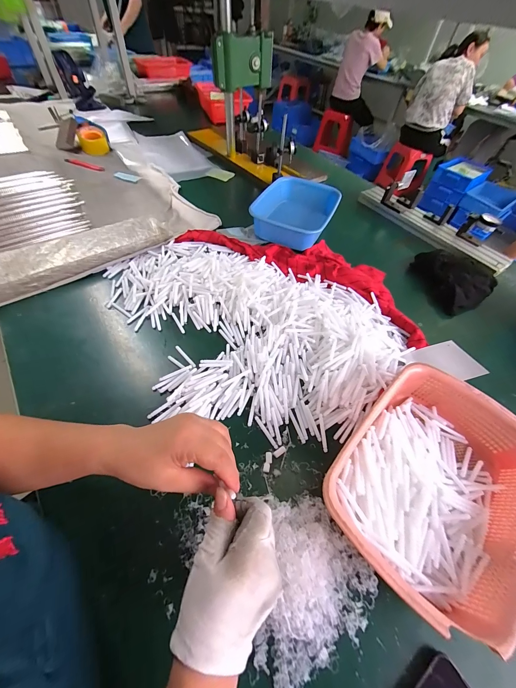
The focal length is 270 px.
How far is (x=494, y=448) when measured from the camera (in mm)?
413

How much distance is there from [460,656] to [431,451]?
0.701 feet

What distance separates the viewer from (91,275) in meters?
0.60

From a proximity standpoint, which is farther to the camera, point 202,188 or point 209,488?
point 202,188

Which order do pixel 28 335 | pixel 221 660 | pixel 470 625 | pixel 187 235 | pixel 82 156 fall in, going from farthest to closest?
pixel 82 156 → pixel 187 235 → pixel 28 335 → pixel 470 625 → pixel 221 660

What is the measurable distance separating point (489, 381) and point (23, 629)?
0.72 metres

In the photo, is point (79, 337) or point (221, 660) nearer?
point (221, 660)

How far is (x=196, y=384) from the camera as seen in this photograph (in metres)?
0.45

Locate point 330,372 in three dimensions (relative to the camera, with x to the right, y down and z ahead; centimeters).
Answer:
(12.6, 5.0, 47.1)

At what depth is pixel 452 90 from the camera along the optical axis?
1852 mm

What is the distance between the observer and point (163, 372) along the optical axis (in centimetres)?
47.0

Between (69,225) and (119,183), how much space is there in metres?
0.32

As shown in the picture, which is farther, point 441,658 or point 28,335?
point 28,335

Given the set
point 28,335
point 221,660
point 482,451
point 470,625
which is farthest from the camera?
point 28,335

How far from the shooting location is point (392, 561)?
0.30 m

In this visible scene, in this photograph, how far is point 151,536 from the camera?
33.5cm

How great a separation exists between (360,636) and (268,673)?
105mm

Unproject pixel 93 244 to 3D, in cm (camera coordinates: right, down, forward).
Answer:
(-37.2, -22.4, 61.1)

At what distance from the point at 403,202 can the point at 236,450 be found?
89.1 cm

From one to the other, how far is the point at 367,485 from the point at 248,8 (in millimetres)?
1267

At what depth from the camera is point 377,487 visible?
35.1 centimetres

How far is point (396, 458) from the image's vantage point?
14.96 inches

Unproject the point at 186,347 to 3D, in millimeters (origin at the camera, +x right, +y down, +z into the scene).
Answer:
(-134, 6, 509)
